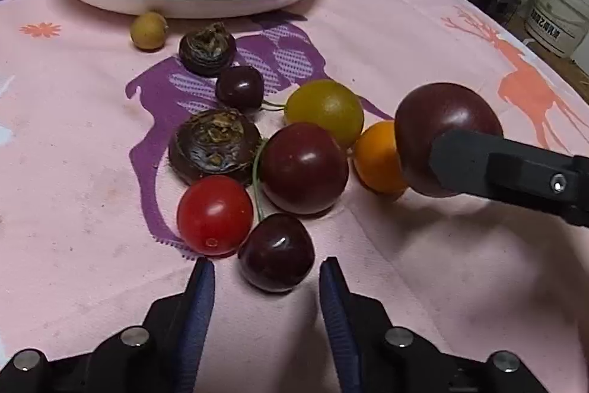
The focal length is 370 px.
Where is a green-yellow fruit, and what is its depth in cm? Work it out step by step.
Location: (324, 109)
Opposite edges: (292, 93), (363, 126)
Apparent size = √((363 − 292)² + (126 − 93)²) = 78 px
Actual size ≈ 3.8 cm
Distance = focal length × actual size ÷ apparent size = 370 × 3.8 ÷ 78 = 18.0 cm
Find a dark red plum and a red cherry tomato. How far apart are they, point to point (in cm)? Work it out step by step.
Dark red plum: at (303, 168), depth ≈ 14.0 cm
Red cherry tomato: at (215, 214), depth ≈ 13.0 cm
Gap across the image ≈ 3.7 cm
Depth gap = 14.0 − 13.0 = 1.0 cm
Total distance = √(gap across the image² + depth gap²) = √(3.7² + 1.0²) = 3.8 cm
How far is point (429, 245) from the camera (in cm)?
16.1
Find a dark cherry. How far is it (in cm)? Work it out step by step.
Location: (275, 253)
Opposite edges: (249, 283), (304, 228)
Apparent size = √((304 − 249)² + (283 − 228)²) = 78 px
Actual size ≈ 2.7 cm
Distance = focal length × actual size ÷ apparent size = 370 × 2.7 ÷ 78 = 12.8 cm
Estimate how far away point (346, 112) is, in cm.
16.8
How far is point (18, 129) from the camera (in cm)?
16.3
